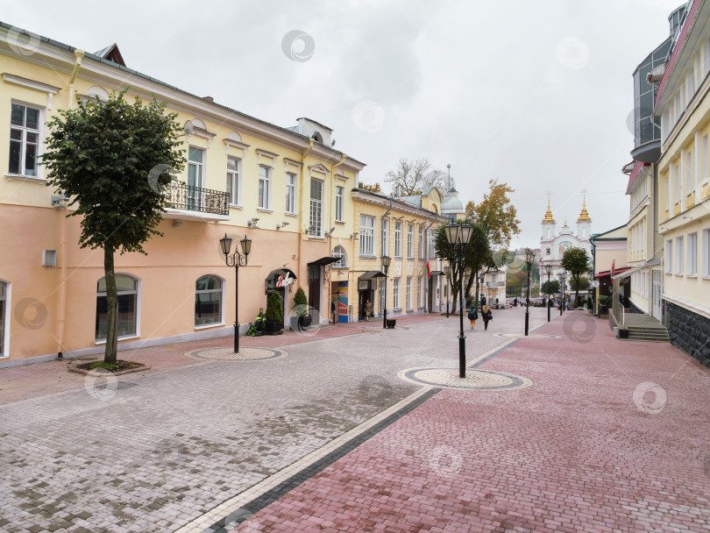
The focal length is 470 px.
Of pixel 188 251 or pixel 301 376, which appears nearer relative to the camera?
pixel 301 376

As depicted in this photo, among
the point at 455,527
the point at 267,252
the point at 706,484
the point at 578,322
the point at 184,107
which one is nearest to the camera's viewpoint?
the point at 455,527

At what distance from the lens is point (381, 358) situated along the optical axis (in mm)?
14172

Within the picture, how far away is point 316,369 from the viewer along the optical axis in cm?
1223

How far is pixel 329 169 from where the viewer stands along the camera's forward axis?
953 inches

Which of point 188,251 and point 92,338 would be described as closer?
point 92,338

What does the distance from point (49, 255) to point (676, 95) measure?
69.2 ft

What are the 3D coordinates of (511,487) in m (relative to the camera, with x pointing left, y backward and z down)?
(-1.80, -5.45, 2.54)

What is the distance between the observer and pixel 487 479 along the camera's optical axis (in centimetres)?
568

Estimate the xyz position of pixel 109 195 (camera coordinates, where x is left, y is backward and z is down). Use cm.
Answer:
(561, -1083, -161)

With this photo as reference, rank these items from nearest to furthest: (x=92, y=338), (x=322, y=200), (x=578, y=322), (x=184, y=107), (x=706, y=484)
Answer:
1. (x=706, y=484)
2. (x=92, y=338)
3. (x=184, y=107)
4. (x=322, y=200)
5. (x=578, y=322)

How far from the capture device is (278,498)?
5164 mm

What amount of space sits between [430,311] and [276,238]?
21848 millimetres

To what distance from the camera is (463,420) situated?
26.2 ft

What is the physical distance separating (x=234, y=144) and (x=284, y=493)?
50.1ft

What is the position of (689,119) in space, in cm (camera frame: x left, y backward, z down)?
(-1033, -1466, -454)

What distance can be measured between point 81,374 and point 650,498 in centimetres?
1096

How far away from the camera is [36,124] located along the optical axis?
40.4ft

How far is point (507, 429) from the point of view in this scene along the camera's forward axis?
24.6ft

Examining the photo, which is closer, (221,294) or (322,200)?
(221,294)

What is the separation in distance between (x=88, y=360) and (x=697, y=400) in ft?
46.7

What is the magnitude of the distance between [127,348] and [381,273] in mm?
16719

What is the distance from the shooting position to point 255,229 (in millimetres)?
19328
